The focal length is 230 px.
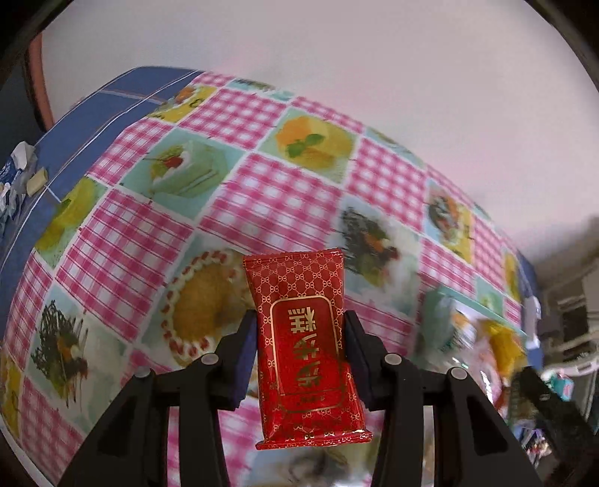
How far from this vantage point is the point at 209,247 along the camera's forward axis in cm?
19.8

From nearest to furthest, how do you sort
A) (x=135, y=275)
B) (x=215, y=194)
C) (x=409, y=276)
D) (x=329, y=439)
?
(x=329, y=439), (x=135, y=275), (x=215, y=194), (x=409, y=276)

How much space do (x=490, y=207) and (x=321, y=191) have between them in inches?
15.47

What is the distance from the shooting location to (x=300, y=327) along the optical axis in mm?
110

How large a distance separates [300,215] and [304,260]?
11.8 cm

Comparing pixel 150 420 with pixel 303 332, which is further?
pixel 303 332

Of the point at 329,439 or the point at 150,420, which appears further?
the point at 329,439

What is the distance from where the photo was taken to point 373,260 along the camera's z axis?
0.788 ft

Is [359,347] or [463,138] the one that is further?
[463,138]

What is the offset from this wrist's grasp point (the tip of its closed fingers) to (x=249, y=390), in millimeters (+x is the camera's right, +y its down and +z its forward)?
(-39, 72, 28)

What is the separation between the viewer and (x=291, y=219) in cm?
23.2

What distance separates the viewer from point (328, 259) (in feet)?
0.43

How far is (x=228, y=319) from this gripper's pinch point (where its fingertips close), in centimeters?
7.6

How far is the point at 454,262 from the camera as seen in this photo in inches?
11.11

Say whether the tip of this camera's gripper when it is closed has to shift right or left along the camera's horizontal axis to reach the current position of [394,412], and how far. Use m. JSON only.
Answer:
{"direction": "right", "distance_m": 0.028}

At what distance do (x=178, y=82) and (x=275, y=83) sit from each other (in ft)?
0.62

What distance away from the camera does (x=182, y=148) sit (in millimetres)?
234

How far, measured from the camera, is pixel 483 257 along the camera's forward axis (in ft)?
1.03

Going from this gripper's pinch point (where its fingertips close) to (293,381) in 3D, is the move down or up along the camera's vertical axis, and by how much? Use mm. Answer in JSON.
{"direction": "down", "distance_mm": 24}

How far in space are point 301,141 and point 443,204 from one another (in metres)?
0.24

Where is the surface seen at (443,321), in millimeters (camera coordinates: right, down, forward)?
(155, 69, 204)

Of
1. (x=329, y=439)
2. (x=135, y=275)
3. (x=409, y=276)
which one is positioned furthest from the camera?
(x=409, y=276)

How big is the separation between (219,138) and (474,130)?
399 millimetres

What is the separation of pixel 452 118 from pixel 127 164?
474mm

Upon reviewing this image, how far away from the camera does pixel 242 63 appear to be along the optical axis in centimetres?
29.7

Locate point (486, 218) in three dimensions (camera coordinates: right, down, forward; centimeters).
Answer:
(38.2, -7.9, 34.8)

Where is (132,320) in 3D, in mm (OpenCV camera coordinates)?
(-141, 53, 153)
